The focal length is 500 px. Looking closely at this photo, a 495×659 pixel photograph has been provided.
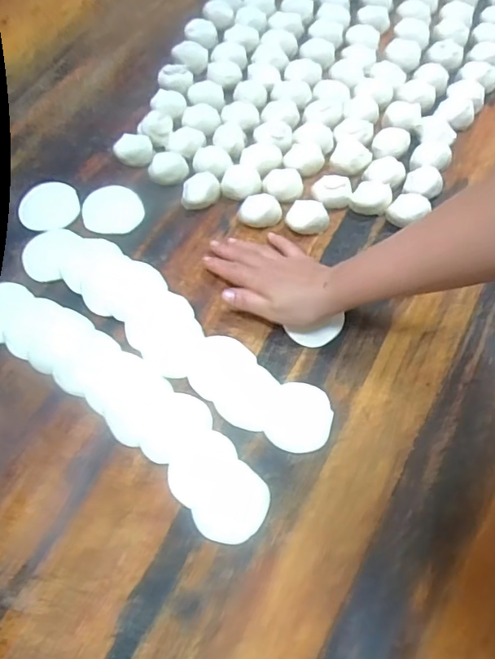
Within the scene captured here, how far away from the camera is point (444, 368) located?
51.5 cm

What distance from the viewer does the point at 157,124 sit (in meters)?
0.63

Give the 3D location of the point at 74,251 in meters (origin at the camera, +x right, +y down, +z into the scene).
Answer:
(-0.200, -0.090, 0.575)

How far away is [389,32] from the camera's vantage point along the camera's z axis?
73.7 centimetres

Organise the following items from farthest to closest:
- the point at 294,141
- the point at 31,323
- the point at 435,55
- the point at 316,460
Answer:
the point at 435,55 > the point at 294,141 > the point at 31,323 > the point at 316,460

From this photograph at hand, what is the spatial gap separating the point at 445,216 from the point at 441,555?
293 mm

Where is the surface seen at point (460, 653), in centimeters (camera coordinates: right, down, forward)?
(17.5, 26.7, 41.0)

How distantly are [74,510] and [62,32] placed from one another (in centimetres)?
69.4

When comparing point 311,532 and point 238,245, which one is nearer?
point 311,532

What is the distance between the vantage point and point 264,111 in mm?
643

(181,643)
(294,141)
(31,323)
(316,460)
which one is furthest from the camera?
(294,141)

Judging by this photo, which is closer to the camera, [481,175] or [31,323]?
[31,323]

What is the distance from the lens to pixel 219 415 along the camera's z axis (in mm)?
493

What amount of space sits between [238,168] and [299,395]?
0.29 m

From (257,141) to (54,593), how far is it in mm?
529

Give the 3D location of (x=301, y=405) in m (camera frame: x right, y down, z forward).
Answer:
(0.054, 0.076, 0.495)

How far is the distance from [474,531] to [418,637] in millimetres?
102

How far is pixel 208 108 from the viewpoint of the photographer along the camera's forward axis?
644mm

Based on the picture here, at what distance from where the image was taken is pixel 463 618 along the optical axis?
0.42m

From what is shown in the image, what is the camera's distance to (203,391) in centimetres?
50.3

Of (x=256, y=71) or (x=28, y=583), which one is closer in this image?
(x=28, y=583)

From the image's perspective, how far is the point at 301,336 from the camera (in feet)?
1.73

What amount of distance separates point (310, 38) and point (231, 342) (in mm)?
461
